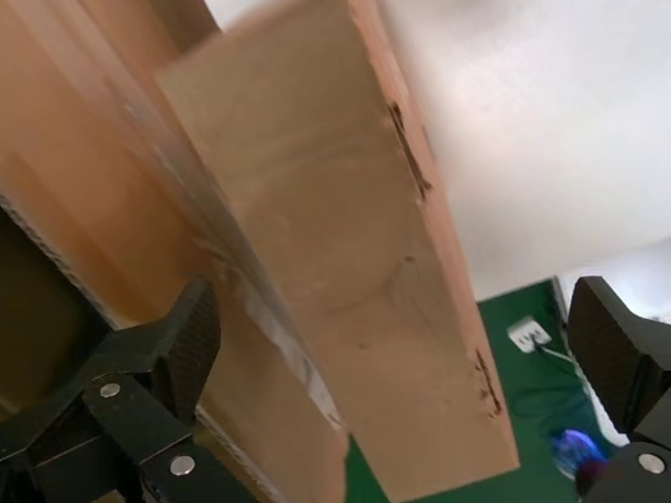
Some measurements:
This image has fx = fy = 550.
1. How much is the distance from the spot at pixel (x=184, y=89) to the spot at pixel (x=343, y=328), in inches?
approx 3.4in
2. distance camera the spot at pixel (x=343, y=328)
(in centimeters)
About 18.2cm from the camera.
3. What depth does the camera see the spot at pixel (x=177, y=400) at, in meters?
Somewhere near 0.123m.
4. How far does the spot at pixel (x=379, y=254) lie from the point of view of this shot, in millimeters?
The camera is 168mm from the spot at pixel (x=379, y=254).
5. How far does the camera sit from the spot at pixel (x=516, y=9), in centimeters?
It's 34.8cm away.
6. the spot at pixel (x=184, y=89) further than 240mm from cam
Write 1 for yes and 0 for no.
0
